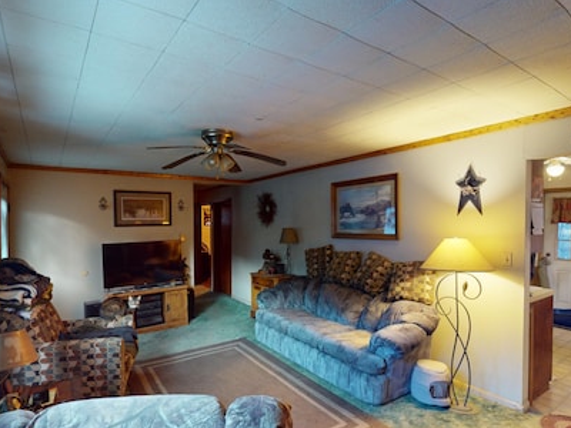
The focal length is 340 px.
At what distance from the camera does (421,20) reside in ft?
4.81

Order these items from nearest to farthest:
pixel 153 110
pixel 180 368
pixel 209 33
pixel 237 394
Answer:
1. pixel 209 33
2. pixel 153 110
3. pixel 237 394
4. pixel 180 368

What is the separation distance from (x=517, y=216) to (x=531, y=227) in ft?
0.53

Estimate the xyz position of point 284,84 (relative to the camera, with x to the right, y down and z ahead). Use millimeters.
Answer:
(-7, -775, 2095)

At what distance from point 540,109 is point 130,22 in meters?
2.76

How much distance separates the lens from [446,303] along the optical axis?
3.34m

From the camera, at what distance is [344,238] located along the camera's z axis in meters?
4.48

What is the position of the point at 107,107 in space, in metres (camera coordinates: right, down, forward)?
(-1.27, -0.75, 2.45)

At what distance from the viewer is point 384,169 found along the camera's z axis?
156 inches

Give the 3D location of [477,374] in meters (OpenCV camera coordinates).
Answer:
(1.76, 1.48, 3.06)

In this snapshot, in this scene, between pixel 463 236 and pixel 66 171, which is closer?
pixel 463 236

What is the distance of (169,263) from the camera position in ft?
17.6

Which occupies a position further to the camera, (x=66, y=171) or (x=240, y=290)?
(x=240, y=290)

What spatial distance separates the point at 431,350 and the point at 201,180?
4403mm

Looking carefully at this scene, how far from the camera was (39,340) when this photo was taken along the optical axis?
244cm

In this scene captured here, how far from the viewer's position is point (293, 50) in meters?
1.70

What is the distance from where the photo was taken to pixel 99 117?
8.75ft

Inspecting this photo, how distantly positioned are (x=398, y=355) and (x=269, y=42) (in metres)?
2.50

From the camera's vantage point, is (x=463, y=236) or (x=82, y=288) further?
(x=82, y=288)

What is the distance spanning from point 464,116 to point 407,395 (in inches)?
95.7

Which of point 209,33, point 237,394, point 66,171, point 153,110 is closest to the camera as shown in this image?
point 209,33

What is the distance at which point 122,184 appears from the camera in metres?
5.31

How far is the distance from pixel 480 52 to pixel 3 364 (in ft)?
9.62
